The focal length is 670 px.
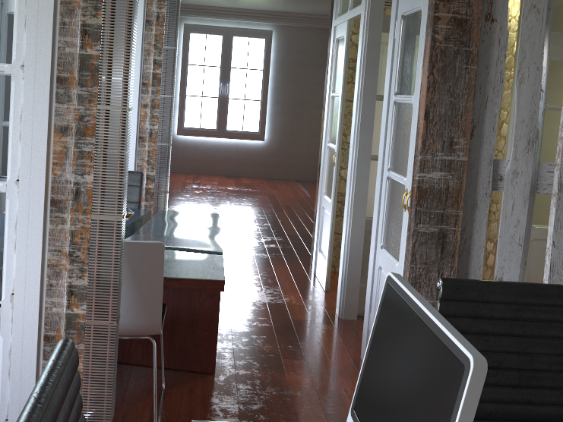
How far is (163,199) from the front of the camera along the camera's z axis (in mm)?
5555

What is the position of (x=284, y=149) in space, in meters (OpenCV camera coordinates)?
(0.05, -1.12, 12.23)

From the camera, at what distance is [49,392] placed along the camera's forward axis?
1.23 m

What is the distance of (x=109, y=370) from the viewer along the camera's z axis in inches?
99.9

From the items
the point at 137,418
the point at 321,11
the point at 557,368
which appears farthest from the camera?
the point at 321,11

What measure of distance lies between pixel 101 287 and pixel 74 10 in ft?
3.30

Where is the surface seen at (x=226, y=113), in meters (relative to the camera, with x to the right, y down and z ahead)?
(-0.99, -1.74, 11.87)

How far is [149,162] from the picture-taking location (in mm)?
5519

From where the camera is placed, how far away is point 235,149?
39.8ft

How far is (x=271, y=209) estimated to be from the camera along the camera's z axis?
915cm

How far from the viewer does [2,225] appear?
96.5 inches

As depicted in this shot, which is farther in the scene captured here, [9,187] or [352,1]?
[352,1]

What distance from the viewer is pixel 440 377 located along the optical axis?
113 cm

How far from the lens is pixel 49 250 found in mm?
2450

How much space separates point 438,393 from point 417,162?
1.44 meters

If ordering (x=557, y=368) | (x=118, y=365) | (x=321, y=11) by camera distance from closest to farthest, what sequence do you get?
(x=557, y=368)
(x=118, y=365)
(x=321, y=11)

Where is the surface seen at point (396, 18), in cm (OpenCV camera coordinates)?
(66, -110, 381)

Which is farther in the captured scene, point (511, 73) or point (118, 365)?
point (511, 73)

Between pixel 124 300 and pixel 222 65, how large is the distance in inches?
365

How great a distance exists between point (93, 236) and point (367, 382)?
1322 millimetres

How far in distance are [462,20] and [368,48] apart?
2283mm

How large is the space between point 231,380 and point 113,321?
4.64 ft
